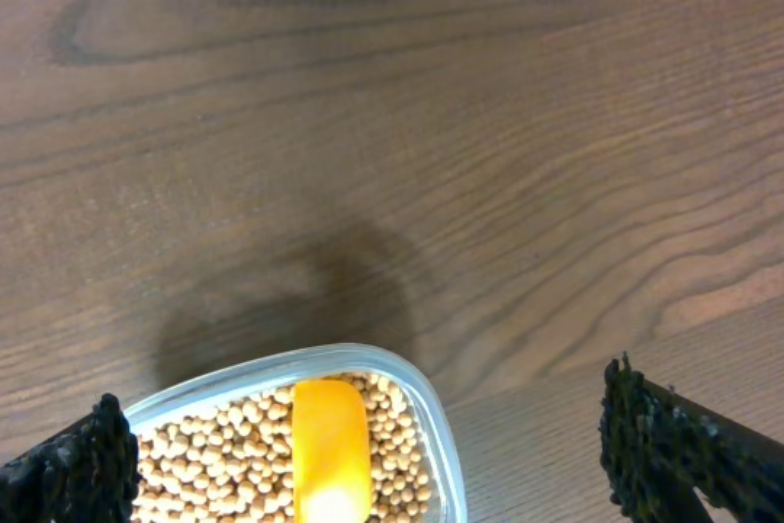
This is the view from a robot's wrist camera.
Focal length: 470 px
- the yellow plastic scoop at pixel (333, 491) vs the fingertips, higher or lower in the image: lower
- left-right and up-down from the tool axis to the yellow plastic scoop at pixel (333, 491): left: 0.01 m, then down: 0.09 m
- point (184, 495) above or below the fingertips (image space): below
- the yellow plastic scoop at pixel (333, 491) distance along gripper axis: 0.06 m
